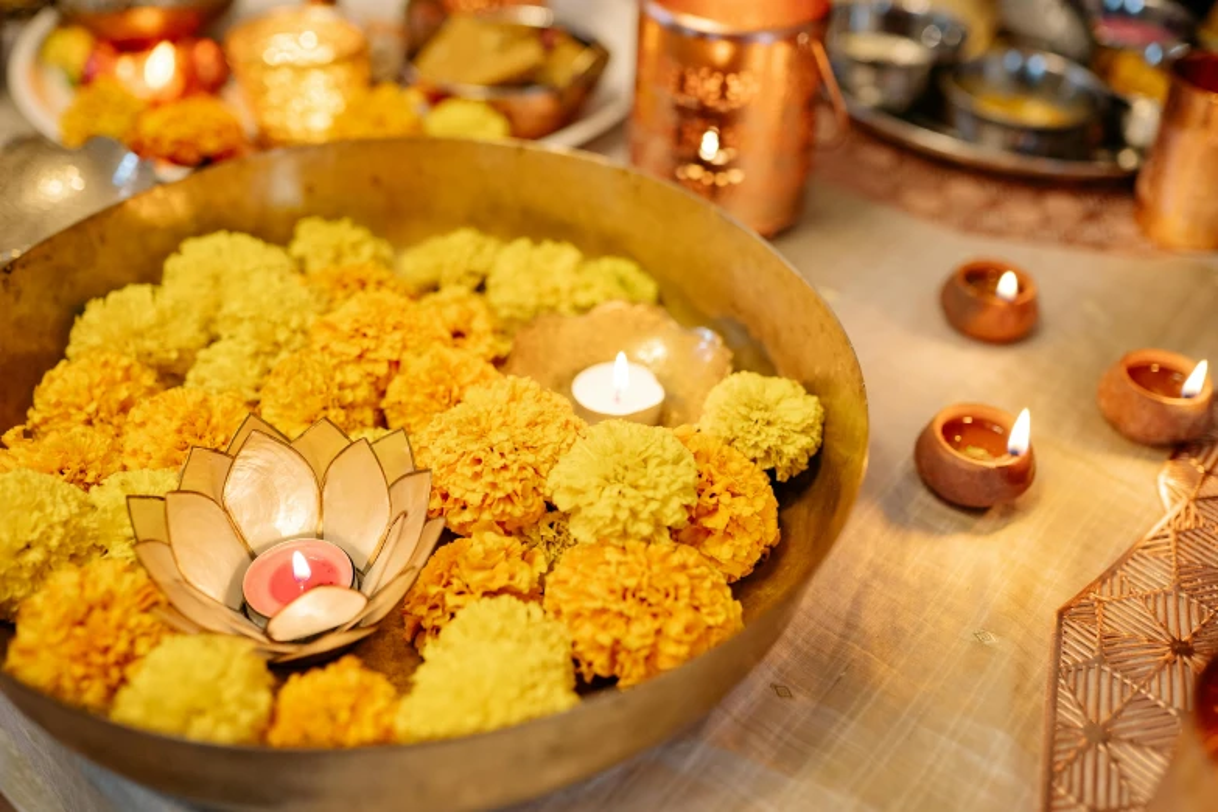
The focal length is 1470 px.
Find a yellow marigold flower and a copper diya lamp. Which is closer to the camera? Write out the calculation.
Yellow marigold flower: at (640, 607), depth: about 49.9 cm
Copper diya lamp: at (1158, 397), depth: about 62.8 cm
Comparison: 49.9 < 62.8
Answer: yellow marigold flower
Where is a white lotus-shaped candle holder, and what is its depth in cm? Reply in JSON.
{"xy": [280, 512], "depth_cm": 55.3}
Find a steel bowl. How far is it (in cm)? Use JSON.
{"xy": [1035, 87], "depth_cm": 86.7}
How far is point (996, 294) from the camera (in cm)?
69.6
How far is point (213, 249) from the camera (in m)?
0.637
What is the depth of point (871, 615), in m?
0.566
